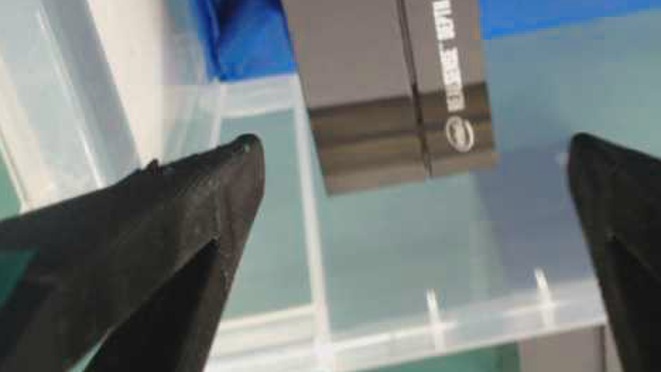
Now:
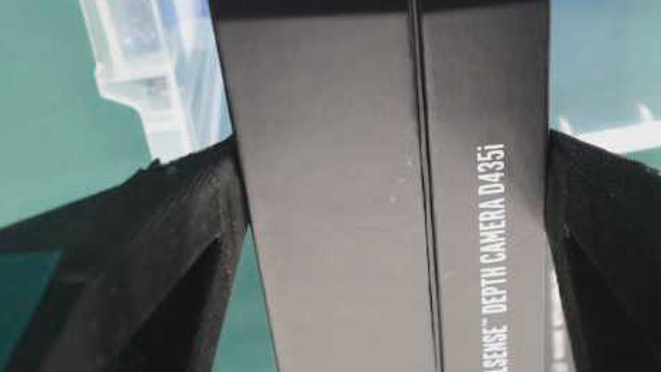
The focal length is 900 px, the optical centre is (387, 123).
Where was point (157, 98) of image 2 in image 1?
hidden
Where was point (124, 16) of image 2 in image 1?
[48, 154]
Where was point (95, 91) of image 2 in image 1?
hidden
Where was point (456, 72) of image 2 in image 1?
out of view
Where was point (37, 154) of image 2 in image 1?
hidden
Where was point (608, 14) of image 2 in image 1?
out of view
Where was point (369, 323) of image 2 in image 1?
out of view
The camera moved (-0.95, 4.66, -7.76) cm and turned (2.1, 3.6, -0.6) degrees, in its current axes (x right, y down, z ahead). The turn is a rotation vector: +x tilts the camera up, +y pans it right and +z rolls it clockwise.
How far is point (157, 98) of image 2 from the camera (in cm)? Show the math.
In image 1: hidden, so can't triangulate
Estimated depth ~ 29.0 cm
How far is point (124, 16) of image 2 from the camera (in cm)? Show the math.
In image 1: (48, 154)
Lens distortion: small
Corrected for the turn = (48, 154) rotated by (-2.1, -3.6, 0.6) degrees = (-19, 184)
Shift in y = 184 - 16 = 168 px
Pixels from centre = 184 - 123 = 61 px
Depth = (focal length * move down - pixels from centre * move ahead) / shift = (900 * 4.66 - 61 * (-7.76)) / 168 = (4194 - (-473.36)) / 168 = 4667.36 / 168 = 27.8 cm
